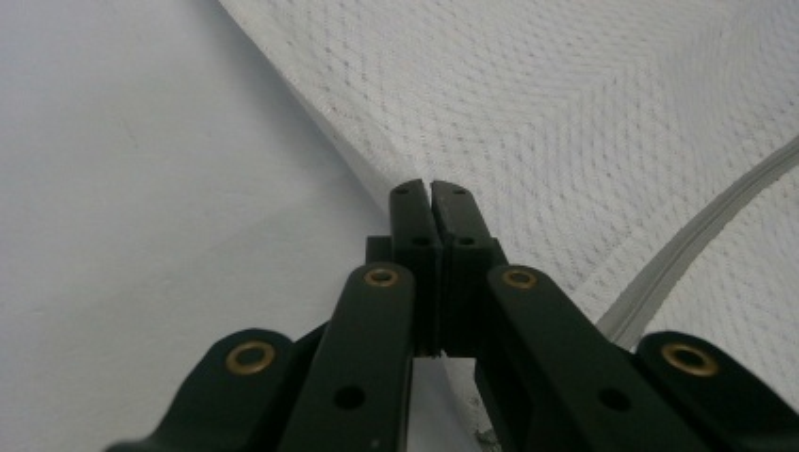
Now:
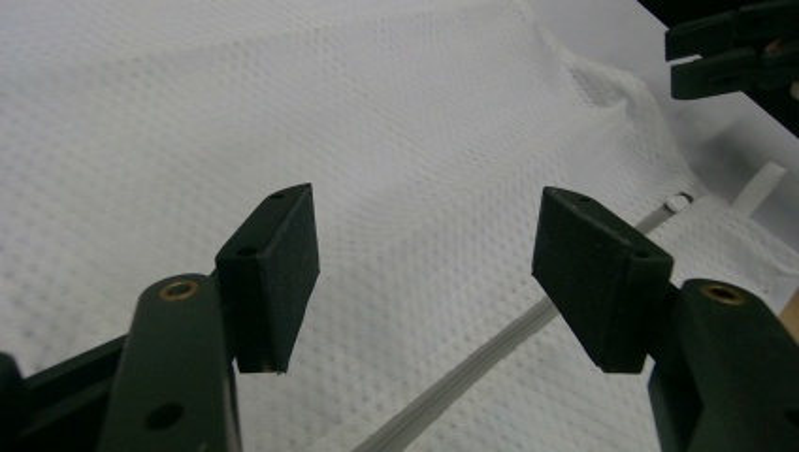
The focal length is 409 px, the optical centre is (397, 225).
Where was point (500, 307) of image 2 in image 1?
hidden
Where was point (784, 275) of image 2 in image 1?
out of view
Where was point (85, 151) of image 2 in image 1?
out of view
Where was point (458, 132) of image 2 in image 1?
[498, 25]
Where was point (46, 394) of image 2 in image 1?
on the gripper
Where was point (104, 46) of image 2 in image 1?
out of view
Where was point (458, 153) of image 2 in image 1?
[498, 57]
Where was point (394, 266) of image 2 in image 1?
hidden
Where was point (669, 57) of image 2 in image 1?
out of view
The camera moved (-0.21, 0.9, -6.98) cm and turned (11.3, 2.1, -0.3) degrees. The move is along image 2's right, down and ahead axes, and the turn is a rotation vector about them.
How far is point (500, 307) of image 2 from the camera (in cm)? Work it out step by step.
In image 1: hidden, so can't triangulate
Depth by eye ≈ 19.6 cm
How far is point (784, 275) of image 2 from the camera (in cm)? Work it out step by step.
In image 1: out of view, so can't triangulate
Depth by eye ≈ 26.0 cm
